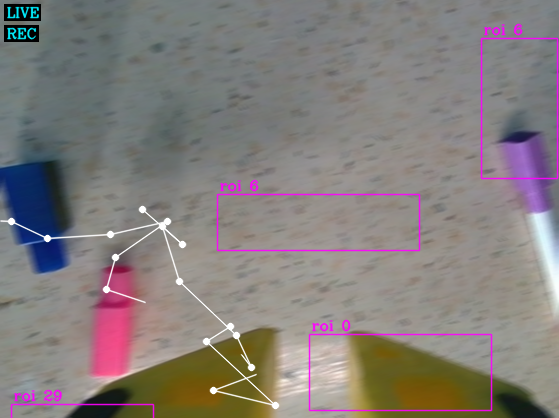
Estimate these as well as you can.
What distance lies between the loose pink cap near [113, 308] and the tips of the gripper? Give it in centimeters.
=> Around 7.0 centimetres, I'd say.
